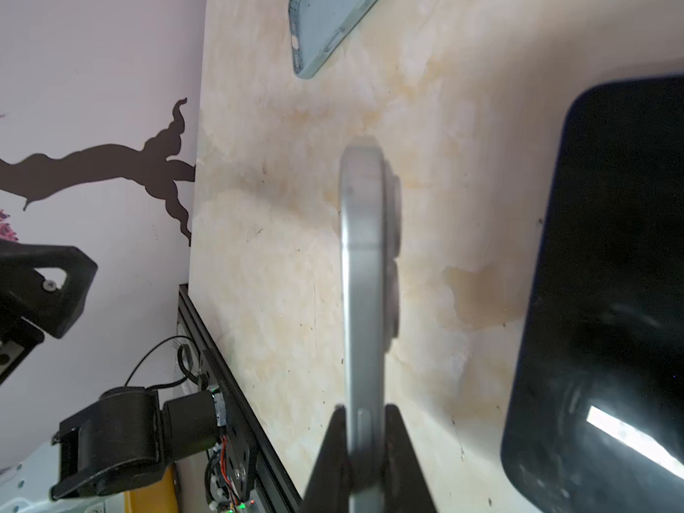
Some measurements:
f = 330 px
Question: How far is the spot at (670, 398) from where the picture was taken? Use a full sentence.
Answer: In this image, the depth of the spot at (670, 398) is roughly 3.6 inches.

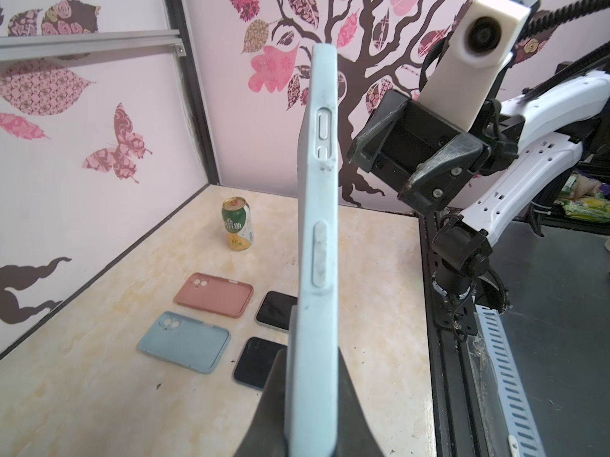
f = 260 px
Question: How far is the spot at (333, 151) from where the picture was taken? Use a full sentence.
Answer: In this image, the depth of the spot at (333, 151) is roughly 3.3 inches.

